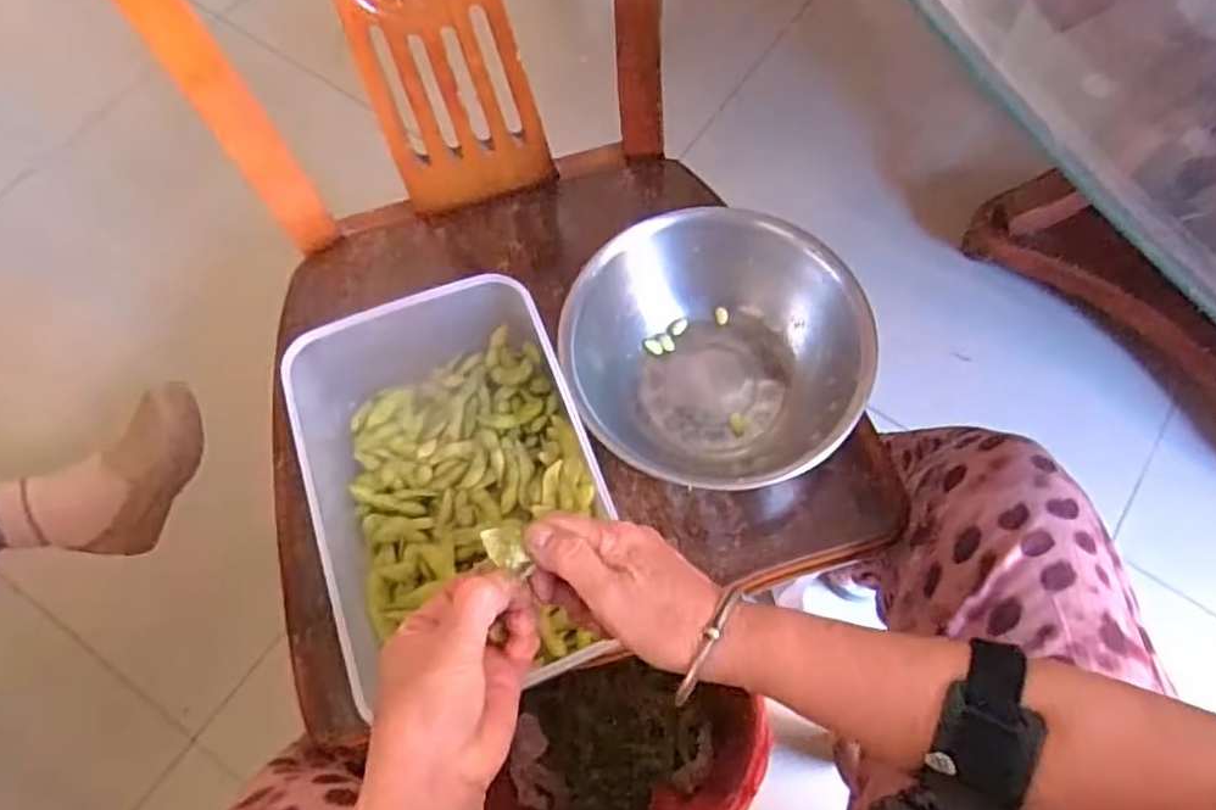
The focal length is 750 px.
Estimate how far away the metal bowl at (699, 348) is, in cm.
54.8
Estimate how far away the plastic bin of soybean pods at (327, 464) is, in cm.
49.8
